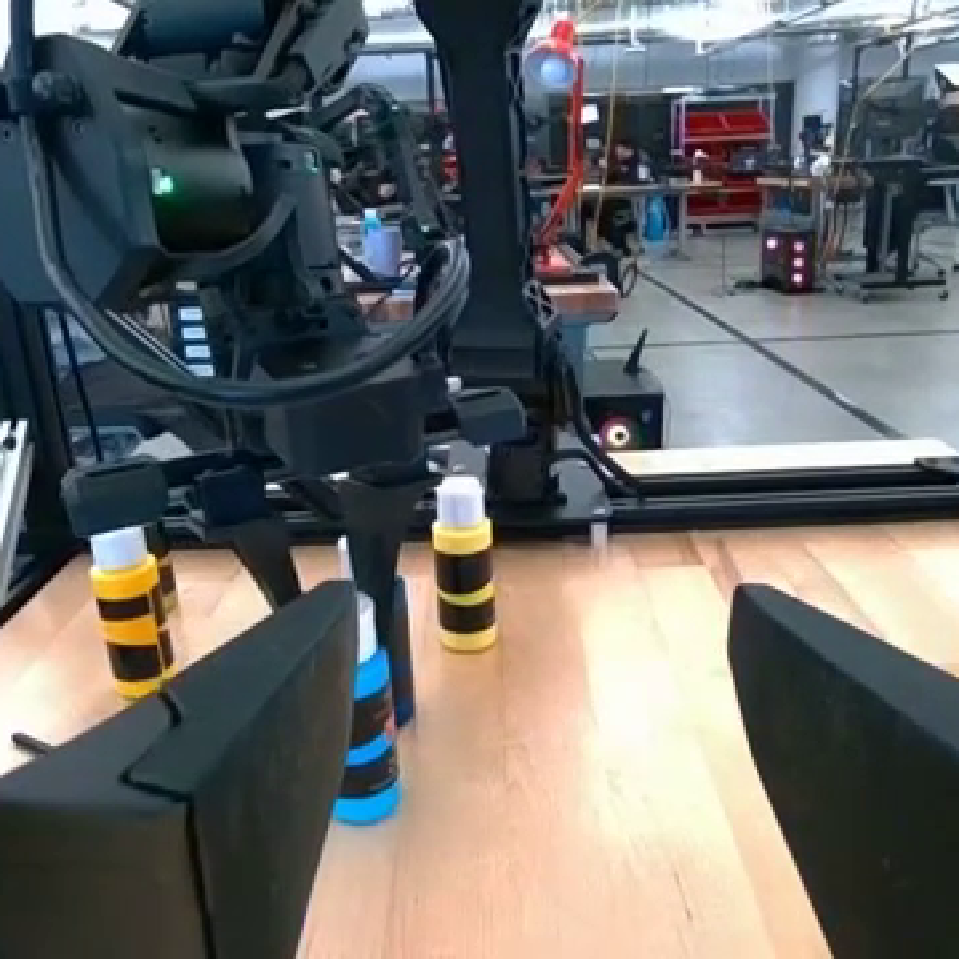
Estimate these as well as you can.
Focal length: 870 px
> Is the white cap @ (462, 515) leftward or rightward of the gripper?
Left
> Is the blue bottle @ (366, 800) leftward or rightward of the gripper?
Left
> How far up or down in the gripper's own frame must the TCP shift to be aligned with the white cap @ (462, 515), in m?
Down by 0.14 m
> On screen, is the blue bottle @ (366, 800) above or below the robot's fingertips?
Below
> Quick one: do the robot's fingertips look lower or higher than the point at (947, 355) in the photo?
Lower
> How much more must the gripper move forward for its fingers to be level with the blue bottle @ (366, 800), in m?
0.20 m
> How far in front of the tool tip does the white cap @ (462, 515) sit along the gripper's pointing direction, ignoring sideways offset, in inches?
14 in
